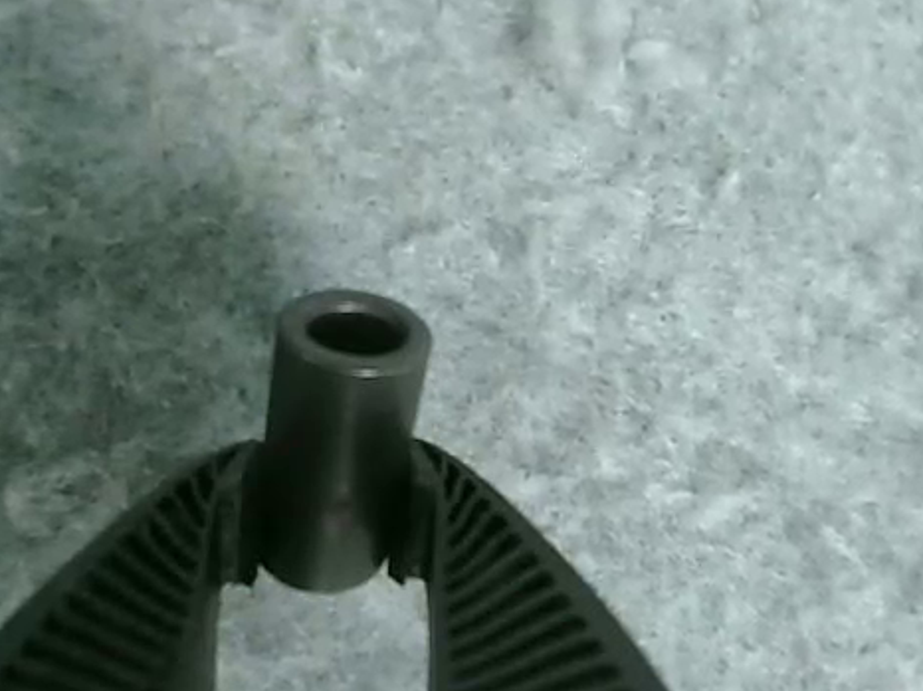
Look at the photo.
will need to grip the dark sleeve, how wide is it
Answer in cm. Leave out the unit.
1.8

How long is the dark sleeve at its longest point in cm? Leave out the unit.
4.0

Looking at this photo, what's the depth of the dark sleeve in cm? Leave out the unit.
10.8

